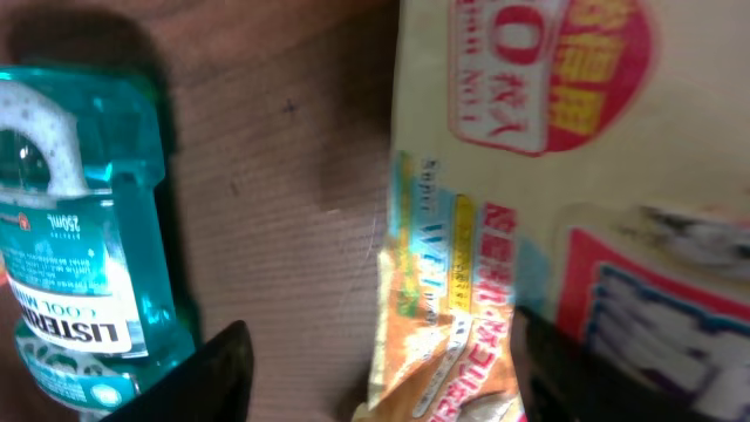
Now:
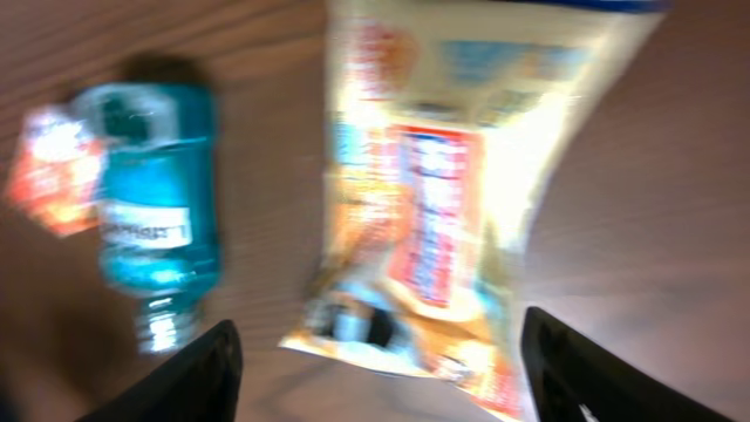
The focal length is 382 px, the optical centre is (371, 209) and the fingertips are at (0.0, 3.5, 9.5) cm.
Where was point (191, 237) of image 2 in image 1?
[131, 339]
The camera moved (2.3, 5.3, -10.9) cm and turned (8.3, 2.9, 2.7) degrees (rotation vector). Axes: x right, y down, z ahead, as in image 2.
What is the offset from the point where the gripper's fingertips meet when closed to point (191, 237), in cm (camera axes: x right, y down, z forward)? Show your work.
In image 1: (131, 339)
Lens distortion: small
Without the rotation = (131, 339) rotated by (-8.3, -2.9, -2.7) degrees = (94, 424)
Shift in y = 424 - 237 = 187 px
Pixels from centre = 424 - 209 = 215 px
Depth = (focal length · move down - pixels from centre · move ahead) / shift = (382 · 5.3 - 215 · (-10.9)) / 187 = (2024.6 - (-2343.5)) / 187 = 4368.1 / 187 = 23.4 cm
Right of the camera = (x - centre x) · depth / focal length = (191 - 371) · 23.4 / 382 = -11.0 cm
Down from the camera = (y - centre y) · depth / focal length = (237 - 209) · 23.4 / 382 = 1.7 cm
From the fingertips = (right, down, depth) - fingertips = (-11.0, 1.7, 23.4) - (0.0, 3.5, 9.5) = (-11.0, -1.8, 13.9) cm
If I closed now, would that point be between the fingertips? no
